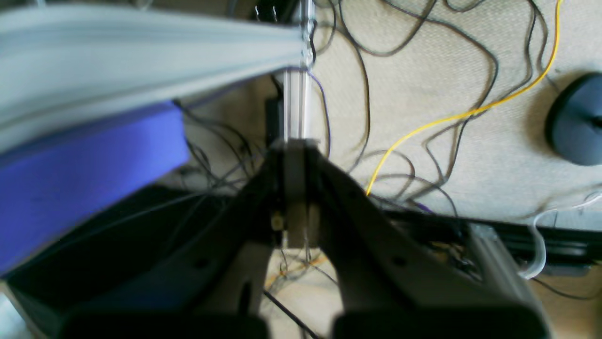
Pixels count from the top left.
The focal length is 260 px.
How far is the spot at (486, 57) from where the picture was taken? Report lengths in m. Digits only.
0.571

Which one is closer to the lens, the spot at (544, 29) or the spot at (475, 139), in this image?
spot at (544, 29)

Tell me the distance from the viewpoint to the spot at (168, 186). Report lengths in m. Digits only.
0.941

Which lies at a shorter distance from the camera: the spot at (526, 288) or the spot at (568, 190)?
spot at (526, 288)

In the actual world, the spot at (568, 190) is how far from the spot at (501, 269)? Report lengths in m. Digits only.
0.289

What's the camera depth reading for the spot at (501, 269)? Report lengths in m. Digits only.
0.596

